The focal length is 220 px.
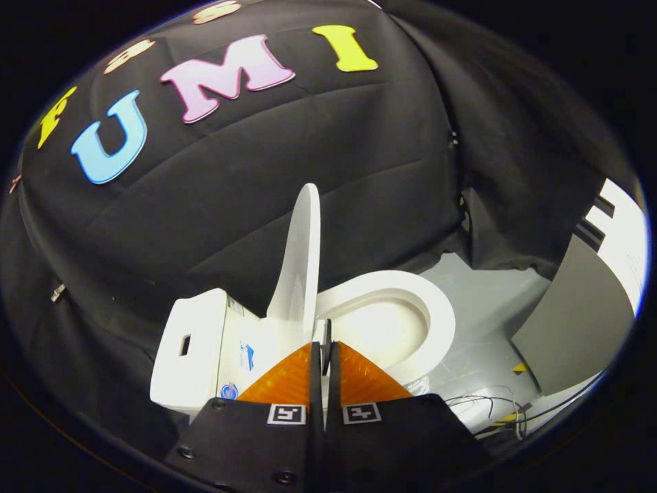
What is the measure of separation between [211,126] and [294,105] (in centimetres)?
24.6

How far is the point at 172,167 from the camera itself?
0.48 metres

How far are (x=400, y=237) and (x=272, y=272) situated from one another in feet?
1.68

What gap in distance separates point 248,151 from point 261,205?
0.19m

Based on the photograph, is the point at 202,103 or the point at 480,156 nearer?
the point at 202,103

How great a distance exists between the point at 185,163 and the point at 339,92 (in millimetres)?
515

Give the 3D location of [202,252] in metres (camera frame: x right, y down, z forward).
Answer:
(-0.406, 0.020, 0.628)

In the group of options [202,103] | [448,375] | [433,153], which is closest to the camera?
[202,103]

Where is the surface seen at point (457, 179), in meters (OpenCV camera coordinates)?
(0.563, -0.338, 0.798)

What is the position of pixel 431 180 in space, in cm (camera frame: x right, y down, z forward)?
(40.5, -29.8, 76.3)

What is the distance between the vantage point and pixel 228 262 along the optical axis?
2.220ft

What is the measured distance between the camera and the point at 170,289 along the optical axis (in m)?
0.65

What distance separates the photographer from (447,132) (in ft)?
2.22

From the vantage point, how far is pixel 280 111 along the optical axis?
494 mm

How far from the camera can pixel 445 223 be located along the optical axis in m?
0.89

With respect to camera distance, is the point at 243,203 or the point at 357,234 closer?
the point at 243,203

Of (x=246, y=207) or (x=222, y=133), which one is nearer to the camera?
(x=222, y=133)

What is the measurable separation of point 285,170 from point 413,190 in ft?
1.55

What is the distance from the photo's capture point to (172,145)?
445 mm

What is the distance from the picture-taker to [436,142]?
2.259ft

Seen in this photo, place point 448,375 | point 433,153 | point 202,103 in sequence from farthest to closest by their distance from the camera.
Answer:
point 433,153 > point 448,375 > point 202,103

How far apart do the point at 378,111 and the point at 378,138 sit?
4.51 inches

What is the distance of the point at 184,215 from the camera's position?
556 millimetres
